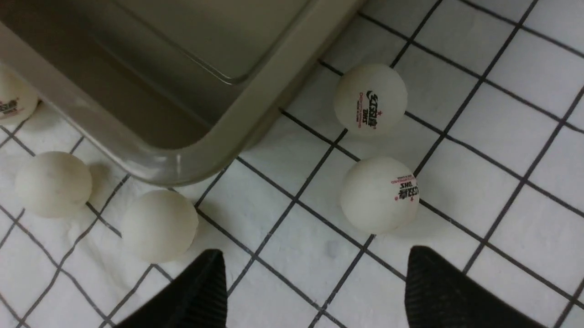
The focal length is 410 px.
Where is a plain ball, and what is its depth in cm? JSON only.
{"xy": [161, 217], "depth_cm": 21.8}
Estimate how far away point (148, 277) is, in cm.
24.4
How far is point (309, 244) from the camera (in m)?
0.231
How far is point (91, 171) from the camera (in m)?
0.274
